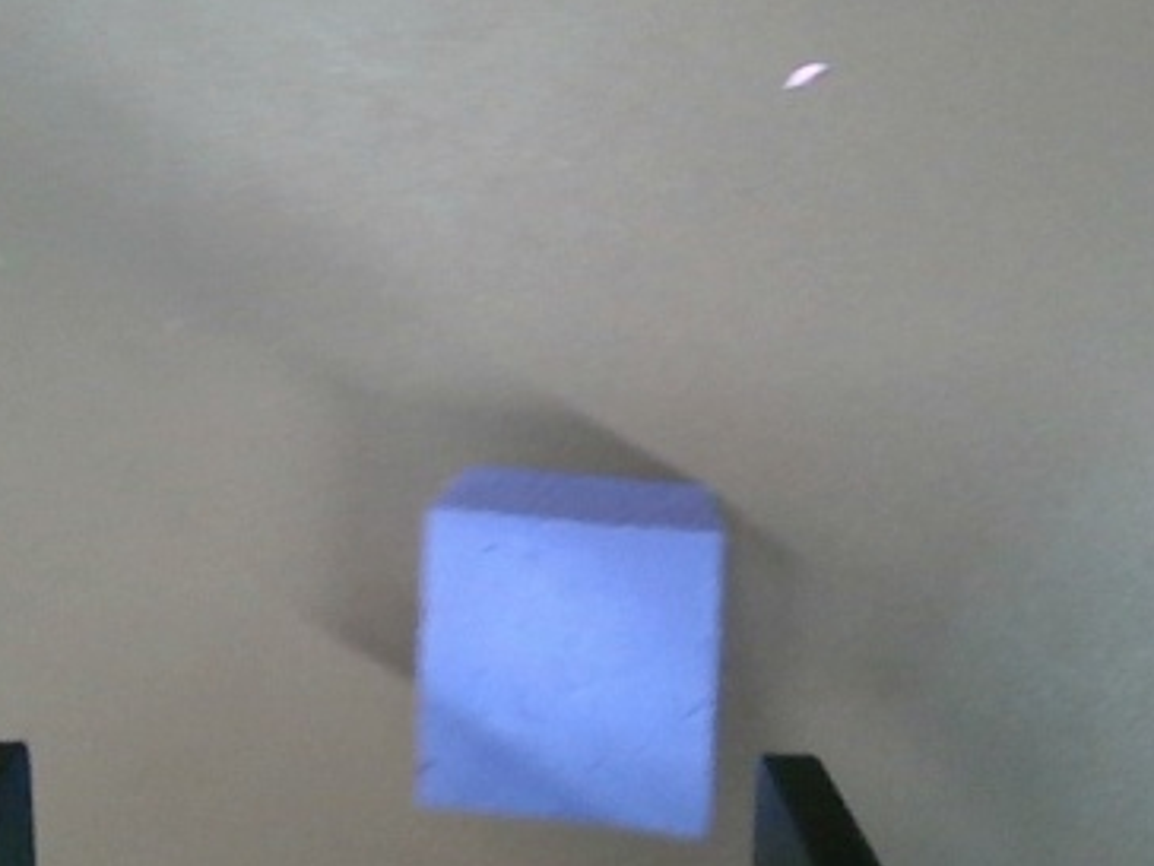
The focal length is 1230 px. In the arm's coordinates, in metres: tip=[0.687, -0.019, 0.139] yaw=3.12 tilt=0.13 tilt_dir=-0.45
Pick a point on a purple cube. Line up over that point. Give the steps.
Purple cube: pixel (575, 651)
Going straight down, the gripper lands at: (471, 644)
Error right in the image ≈ 0.021 m
Error up in the image ≈ -0.001 m
Image right, in the arm's axes = (cos(yaw), sin(yaw)) = (cos(3.12), sin(3.12)) = (-1.000, 0.022)
Image up, in the arm's axes = (-sin(yaw), cos(yaw)) = (-0.022, -1.000)
Move = error right × image right + error up × image up = 0.021 × (-1.000, 0.022) + (-0.001) × (-0.022, -1.000) = (-0.021, 0.001) m
Goal = tip + move = (0.687, -0.019) + (-0.021, 0.001) = (0.666, -0.018) m
Distance to move = √((-0.021)² + 0.001²) = 0.021 m
Lined up to begin with (within 0.02 m)? 0.021 ≥ 0.02, so no
